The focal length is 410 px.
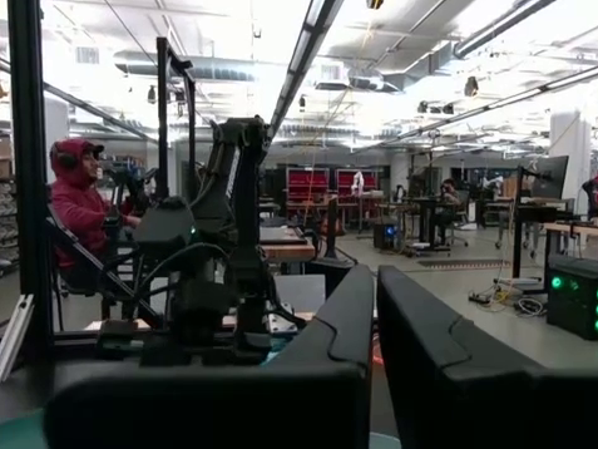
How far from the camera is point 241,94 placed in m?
5.089

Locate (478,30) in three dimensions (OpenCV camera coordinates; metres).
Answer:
(1.840, -1.986, 4.002)

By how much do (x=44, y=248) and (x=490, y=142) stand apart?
5.499m

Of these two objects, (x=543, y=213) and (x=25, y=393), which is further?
(x=543, y=213)

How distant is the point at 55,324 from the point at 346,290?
87.4cm

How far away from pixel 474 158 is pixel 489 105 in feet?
2.258

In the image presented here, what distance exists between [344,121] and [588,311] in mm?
3527

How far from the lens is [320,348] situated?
0.064m

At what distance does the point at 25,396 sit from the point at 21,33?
559 mm

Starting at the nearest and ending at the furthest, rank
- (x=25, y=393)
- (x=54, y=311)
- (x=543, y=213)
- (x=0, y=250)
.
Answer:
(x=25, y=393), (x=54, y=311), (x=543, y=213), (x=0, y=250)

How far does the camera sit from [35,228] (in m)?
0.723

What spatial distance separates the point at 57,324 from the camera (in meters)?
0.814

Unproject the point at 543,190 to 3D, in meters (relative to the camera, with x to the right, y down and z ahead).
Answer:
(2.210, -0.311, 3.484)

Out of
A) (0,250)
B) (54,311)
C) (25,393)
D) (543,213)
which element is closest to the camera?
(25,393)

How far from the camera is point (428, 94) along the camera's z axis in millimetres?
5119

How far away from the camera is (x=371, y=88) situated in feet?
16.673

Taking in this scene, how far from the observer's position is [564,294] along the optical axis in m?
2.929

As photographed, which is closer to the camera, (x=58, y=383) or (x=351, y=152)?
(x=58, y=383)

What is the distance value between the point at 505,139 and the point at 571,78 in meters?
1.025

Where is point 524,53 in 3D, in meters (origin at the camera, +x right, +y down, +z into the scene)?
(2.545, -1.930, 4.355)

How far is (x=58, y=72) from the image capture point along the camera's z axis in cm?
468.1

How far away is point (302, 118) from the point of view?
17.191ft
